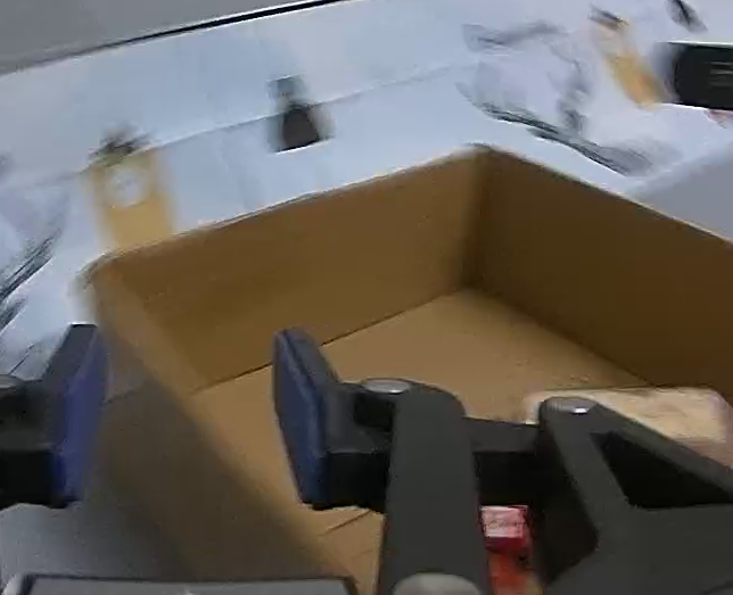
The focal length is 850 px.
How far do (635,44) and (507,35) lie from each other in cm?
20.6

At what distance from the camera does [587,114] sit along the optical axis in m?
0.90

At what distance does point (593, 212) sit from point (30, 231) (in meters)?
0.41

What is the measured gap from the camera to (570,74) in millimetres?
908

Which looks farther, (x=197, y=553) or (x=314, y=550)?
(x=197, y=553)

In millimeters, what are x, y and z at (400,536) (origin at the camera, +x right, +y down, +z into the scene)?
(4, 22, 77)

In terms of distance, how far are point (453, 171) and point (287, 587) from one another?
482mm

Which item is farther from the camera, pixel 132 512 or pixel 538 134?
pixel 538 134

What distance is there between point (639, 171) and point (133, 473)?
1.986 ft

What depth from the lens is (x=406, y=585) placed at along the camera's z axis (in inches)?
2.73

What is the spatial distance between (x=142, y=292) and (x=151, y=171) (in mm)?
256

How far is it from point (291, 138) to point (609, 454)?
661mm

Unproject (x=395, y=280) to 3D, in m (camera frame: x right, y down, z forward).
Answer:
(0.019, -0.011, 0.544)

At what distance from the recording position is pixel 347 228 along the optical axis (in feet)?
1.64

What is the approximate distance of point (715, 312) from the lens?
43.9 cm

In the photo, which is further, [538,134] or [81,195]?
[538,134]

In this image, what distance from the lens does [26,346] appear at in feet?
1.81

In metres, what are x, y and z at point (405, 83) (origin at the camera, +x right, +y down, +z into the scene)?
(0.041, -0.205, 0.805)

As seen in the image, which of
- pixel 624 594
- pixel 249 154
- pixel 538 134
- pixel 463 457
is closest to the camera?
pixel 624 594

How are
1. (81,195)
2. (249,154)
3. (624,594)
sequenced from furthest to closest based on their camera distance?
1. (249,154)
2. (81,195)
3. (624,594)

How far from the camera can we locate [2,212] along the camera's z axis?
1.970ft

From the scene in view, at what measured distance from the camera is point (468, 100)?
0.83 meters

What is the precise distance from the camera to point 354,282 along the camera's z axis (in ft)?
1.71
